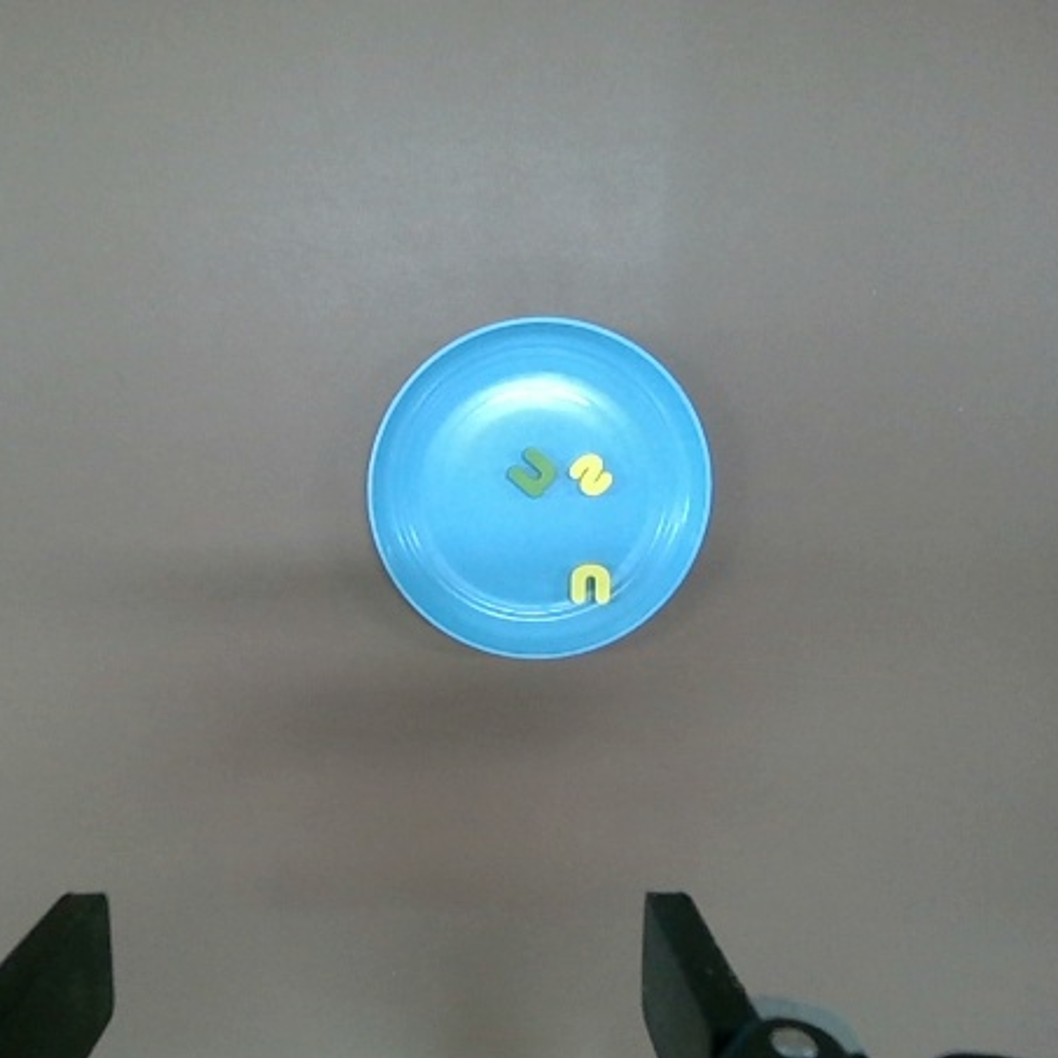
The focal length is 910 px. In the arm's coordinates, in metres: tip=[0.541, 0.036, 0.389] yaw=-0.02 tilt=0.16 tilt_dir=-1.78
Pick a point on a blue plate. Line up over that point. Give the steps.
Blue plate: at (454, 550)
Where the gripper would land: (438, 518)
Error right in the image: about 0.009 m
Error up in the image: about -0.020 m
Image right, in the arm's axes = (cos(yaw), sin(yaw)) = (cos(-0.02), sin(-0.02)) = (1.000, -0.020)
Image up, in the arm's axes = (-sin(yaw), cos(yaw)) = (0.020, 1.000)
Move = error right * image right + error up * image up = 0.009 * (1.000, -0.020) + (-0.020) * (0.020, 1.000) = (0.009, -0.020) m
Target = tip + move = (0.541, 0.036) + (0.009, -0.020) = (0.550, 0.016) m
Length of the move = sqrt(0.009^2 + (-0.020)^2) = 0.022 m
Lined up before the move (within 0.02 m)? 0.022 >= 0.02, so no
